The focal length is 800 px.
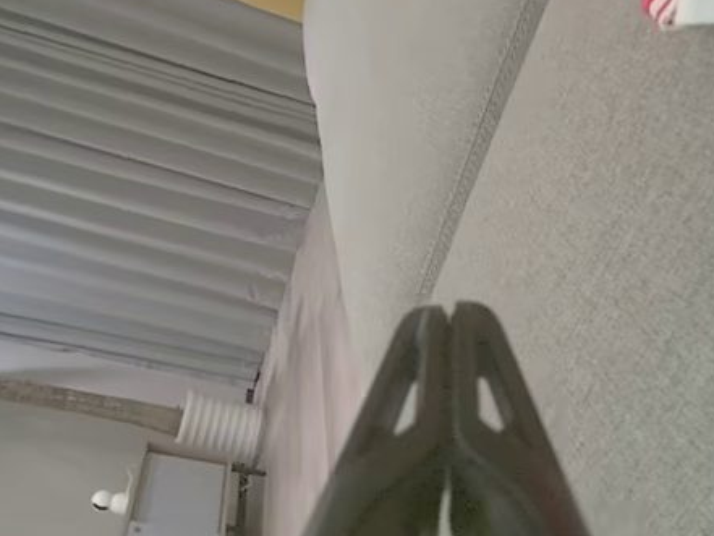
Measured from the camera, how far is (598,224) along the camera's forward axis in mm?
245

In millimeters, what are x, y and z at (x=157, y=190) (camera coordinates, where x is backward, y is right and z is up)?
(-3702, -882, 347)

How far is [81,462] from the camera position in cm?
341.3

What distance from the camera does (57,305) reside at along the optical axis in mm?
3876

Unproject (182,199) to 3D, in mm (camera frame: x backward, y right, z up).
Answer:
(-3729, -781, 307)

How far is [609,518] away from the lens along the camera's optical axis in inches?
7.93

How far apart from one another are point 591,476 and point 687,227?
0.072 meters

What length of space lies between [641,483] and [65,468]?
349.6cm

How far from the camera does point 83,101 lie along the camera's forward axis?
3533 mm

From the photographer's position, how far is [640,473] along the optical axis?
0.194 m

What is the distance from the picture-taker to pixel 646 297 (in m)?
0.210

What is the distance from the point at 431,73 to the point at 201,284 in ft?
11.043

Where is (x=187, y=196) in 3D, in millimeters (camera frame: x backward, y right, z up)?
(-3726, -759, 321)

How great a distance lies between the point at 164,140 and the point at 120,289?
752mm

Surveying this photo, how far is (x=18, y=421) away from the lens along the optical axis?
352.0 centimetres

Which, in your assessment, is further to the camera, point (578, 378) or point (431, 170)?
point (431, 170)

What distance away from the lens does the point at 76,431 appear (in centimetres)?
357.7

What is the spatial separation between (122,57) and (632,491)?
140.55 inches

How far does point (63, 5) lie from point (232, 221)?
3.695 ft
